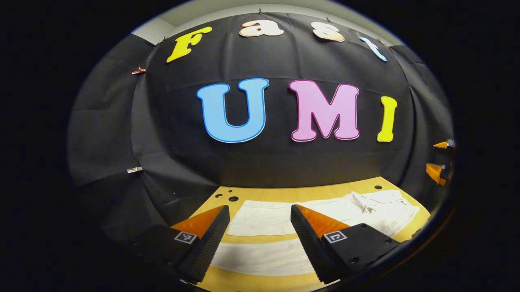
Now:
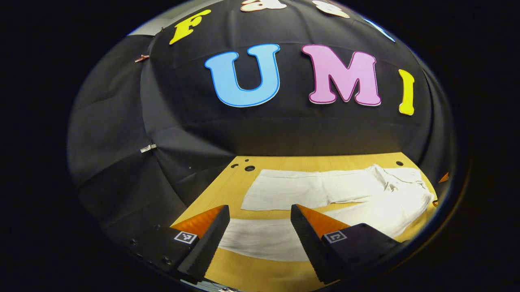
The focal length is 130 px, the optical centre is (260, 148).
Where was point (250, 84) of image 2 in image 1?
[237, 120]
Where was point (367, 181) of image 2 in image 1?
[345, 207]
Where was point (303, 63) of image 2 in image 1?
[289, 99]
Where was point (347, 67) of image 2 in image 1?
[330, 103]
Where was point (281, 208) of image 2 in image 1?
[265, 234]
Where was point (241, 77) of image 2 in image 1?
[230, 112]
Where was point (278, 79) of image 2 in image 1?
[264, 117]
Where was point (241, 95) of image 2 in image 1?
[229, 131]
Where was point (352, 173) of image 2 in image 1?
[331, 202]
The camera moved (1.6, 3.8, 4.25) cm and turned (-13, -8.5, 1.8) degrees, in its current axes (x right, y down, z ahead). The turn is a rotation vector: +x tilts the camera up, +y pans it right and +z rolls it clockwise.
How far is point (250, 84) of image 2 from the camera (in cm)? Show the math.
In image 1: (237, 120)
Lens distortion: too large to triangulate
Depth by eye ≈ 46.3 cm
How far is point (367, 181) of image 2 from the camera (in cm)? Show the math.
In image 1: (345, 207)
Lens distortion: too large to triangulate
Depth by eye ≈ 37.8 cm
